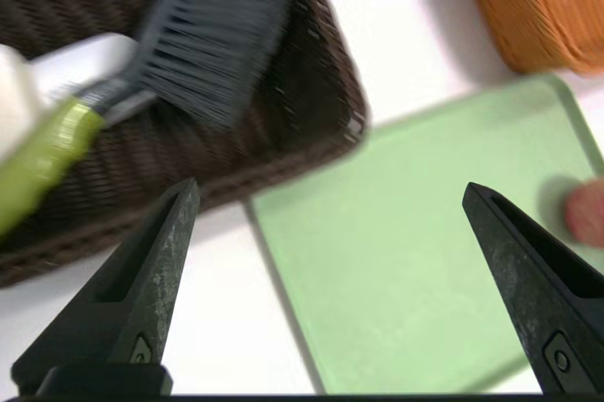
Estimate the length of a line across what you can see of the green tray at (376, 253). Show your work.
True size ≈ 27.0 cm
Edge pixels: (402, 121), (505, 375)
Apparent size = √((505 − 402)² + (375 − 121)²) = 274 px
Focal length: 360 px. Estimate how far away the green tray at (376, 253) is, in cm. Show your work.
Depth = focal length × true size / apparent size = 360 × 27.0 / 274 = 35.5 cm
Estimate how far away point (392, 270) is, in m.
0.342
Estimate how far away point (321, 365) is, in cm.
31.6
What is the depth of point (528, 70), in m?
0.379
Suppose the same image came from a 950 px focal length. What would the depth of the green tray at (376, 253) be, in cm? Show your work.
Depth = focal length × true size / apparent size = 950 × 27.0 / 274 = 93.6 cm
